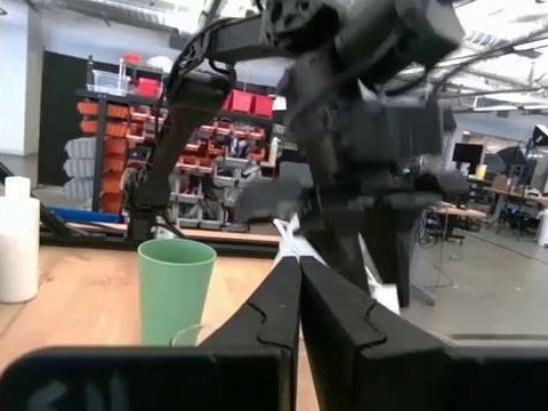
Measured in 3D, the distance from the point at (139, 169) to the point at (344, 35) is 0.533m.
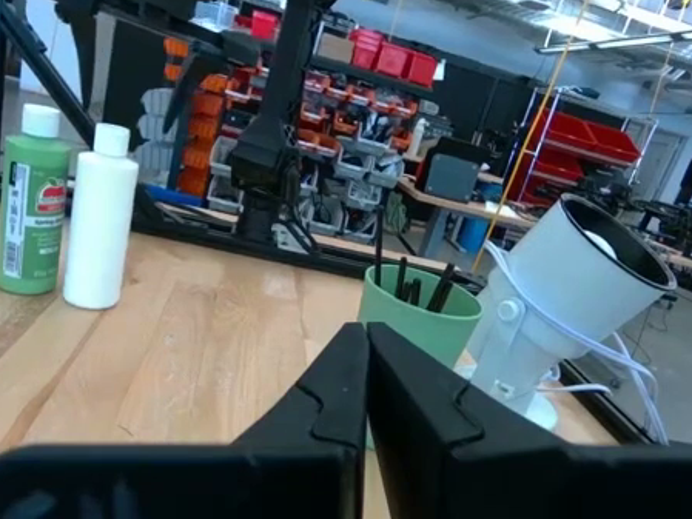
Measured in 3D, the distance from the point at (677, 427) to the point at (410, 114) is 1.975m.
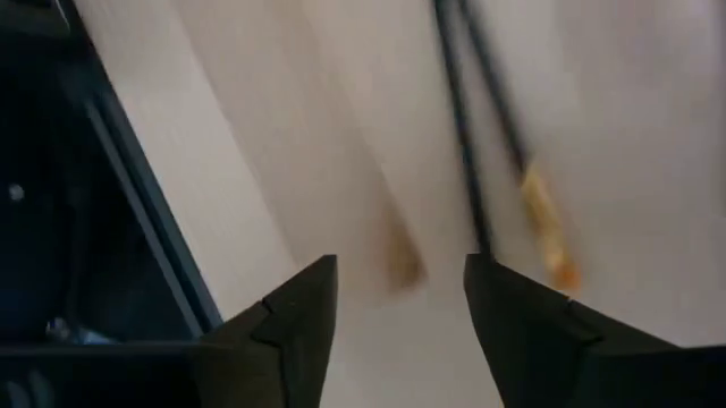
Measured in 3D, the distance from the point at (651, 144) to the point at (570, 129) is 0.022m.
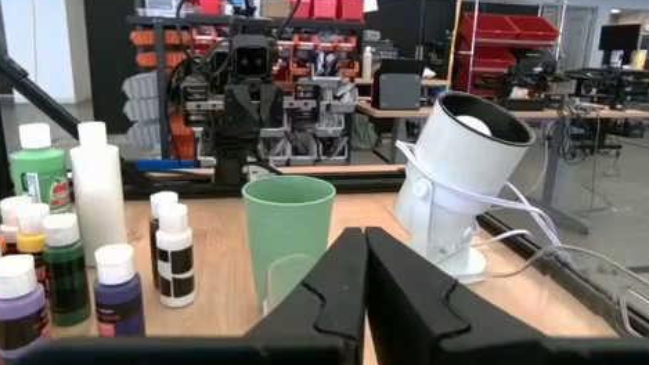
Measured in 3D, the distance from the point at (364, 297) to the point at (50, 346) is 0.047m.
